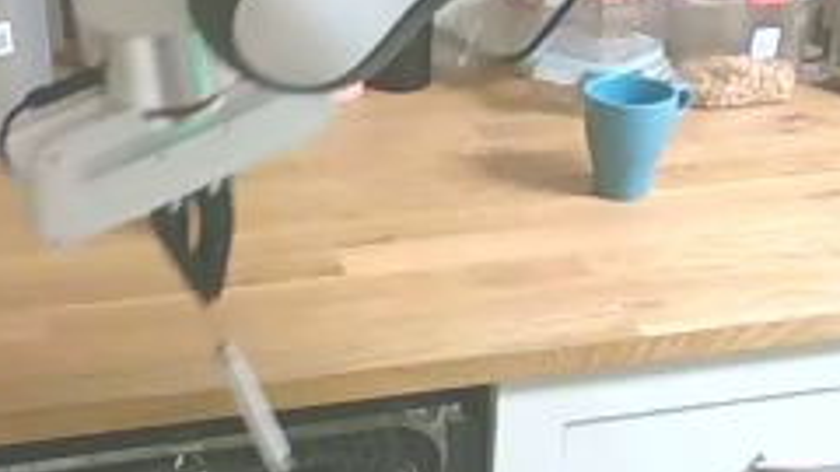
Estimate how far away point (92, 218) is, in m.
0.790
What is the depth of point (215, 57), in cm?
62.8
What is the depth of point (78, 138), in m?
0.753
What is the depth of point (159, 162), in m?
0.794
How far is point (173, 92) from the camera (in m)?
0.742
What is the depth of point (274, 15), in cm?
60.3
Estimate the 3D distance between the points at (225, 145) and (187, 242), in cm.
7.2
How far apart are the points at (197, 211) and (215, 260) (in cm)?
4.4
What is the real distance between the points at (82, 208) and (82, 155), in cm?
3.5
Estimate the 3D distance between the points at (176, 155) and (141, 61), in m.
0.083
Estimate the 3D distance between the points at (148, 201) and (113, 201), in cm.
2.3
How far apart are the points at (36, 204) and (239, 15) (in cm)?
21.0
